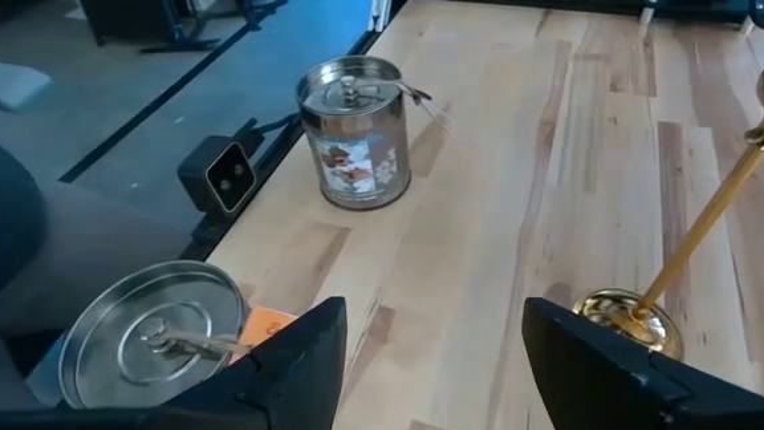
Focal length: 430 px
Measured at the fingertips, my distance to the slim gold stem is 13.0 cm.
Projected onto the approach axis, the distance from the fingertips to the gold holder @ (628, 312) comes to 13.3 cm.
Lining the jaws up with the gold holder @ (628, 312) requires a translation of 12.7 cm right and 7.8 cm down.
